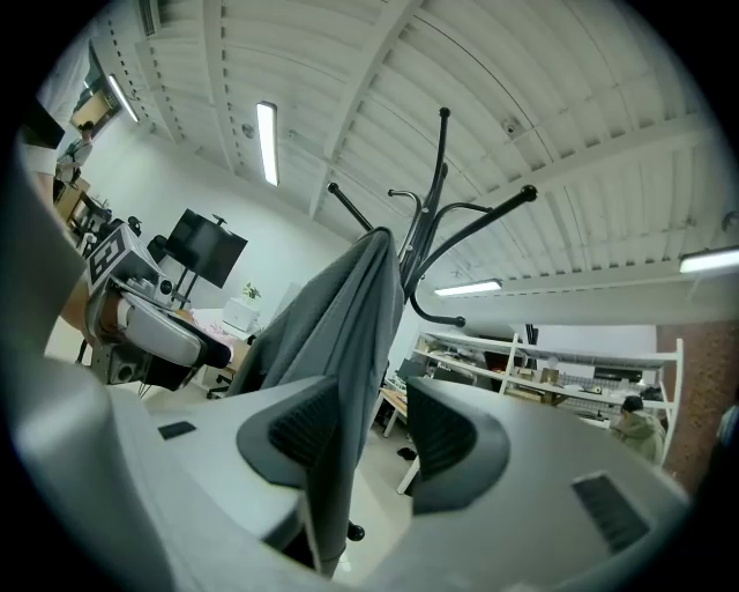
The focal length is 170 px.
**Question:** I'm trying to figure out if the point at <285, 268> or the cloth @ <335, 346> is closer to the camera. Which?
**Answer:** the cloth @ <335, 346>

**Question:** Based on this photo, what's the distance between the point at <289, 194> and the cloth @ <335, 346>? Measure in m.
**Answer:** 3.40 metres

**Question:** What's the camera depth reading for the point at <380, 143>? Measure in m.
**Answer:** 1.35 metres

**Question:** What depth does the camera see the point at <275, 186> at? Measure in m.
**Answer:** 2.50 metres

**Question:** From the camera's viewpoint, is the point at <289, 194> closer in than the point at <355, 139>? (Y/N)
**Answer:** N

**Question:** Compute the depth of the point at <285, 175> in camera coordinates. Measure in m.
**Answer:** 2.24 metres

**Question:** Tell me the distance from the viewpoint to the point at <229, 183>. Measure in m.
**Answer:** 2.28 metres

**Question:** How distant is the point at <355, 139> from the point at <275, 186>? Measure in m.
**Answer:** 1.87 metres

